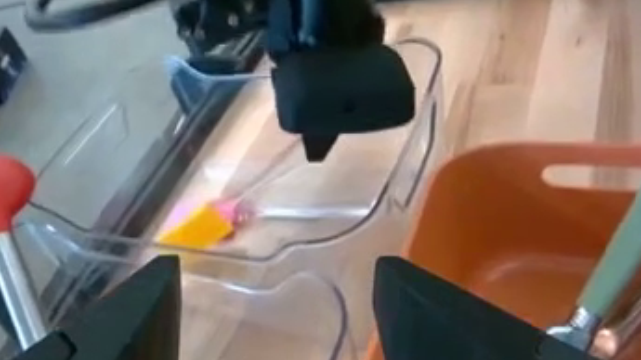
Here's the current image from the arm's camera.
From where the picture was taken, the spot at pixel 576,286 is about 346 millimetres away.
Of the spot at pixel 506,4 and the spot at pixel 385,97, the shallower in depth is the spot at pixel 385,97.
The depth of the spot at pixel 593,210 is 334 millimetres.
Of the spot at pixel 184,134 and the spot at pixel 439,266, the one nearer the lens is the spot at pixel 439,266.
